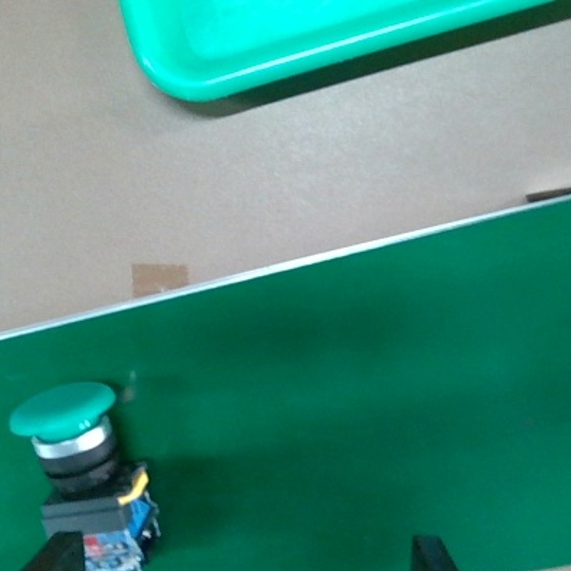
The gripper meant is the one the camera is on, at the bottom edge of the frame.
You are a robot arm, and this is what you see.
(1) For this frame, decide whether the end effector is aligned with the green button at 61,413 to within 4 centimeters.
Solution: No.
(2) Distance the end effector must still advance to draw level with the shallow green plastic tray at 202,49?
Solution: Around 118 millimeters.
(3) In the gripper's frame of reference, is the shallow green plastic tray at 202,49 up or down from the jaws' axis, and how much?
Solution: Up 187 millimeters.
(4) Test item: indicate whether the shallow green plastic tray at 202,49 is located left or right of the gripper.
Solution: Left.
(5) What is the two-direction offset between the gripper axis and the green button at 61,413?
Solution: Left 74 millimeters, up 30 millimeters.
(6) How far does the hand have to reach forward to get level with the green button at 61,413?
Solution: Around 47 millimeters.
